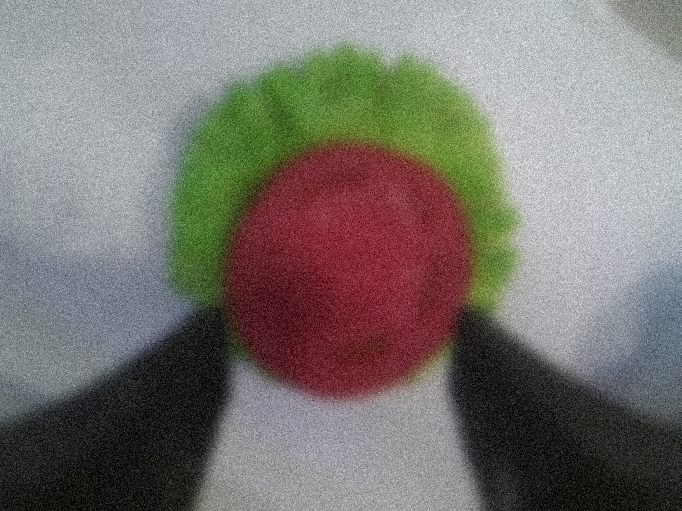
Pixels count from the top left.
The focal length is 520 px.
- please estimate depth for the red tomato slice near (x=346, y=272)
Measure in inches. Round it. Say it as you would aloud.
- Six inches
